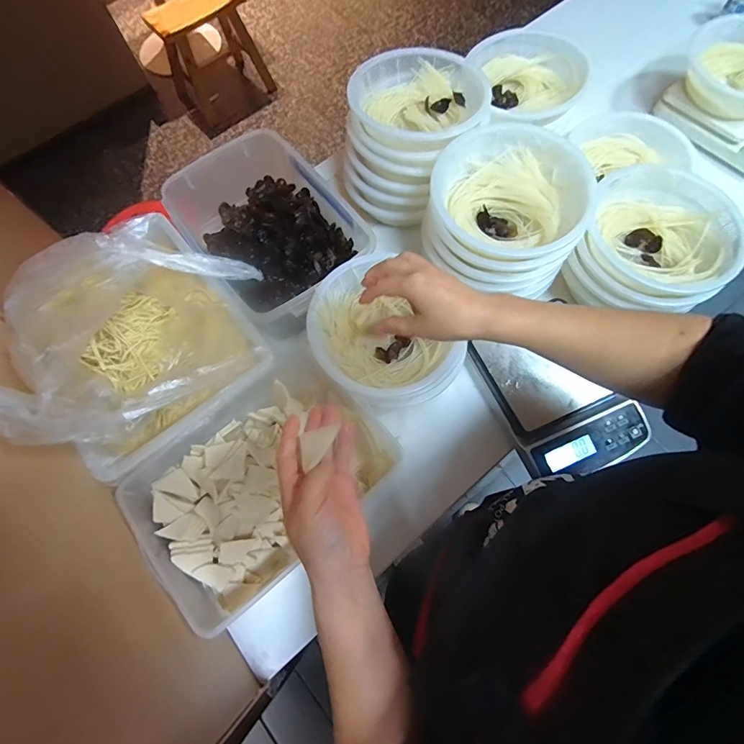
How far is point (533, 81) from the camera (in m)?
0.62
